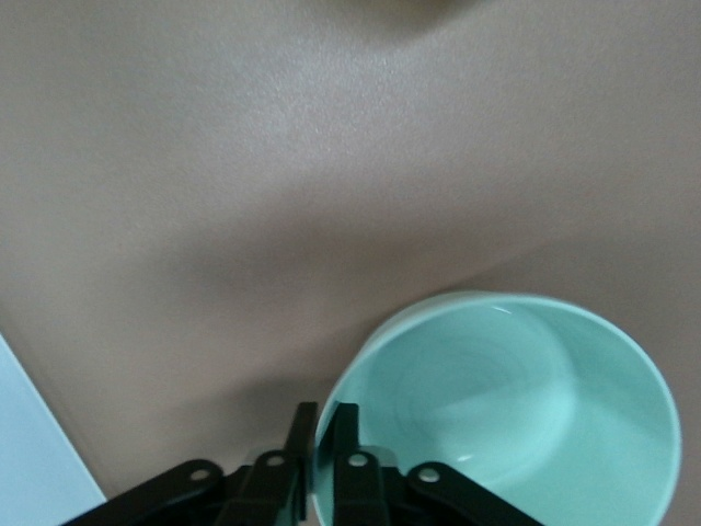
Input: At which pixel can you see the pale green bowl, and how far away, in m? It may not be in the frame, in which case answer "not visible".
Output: x=504, y=407, 0.18m
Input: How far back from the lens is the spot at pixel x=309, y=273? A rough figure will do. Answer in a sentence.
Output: It's roughly 0.17m from the lens.
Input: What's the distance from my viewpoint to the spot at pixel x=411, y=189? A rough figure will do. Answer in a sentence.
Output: It's roughly 0.16m from the lens.
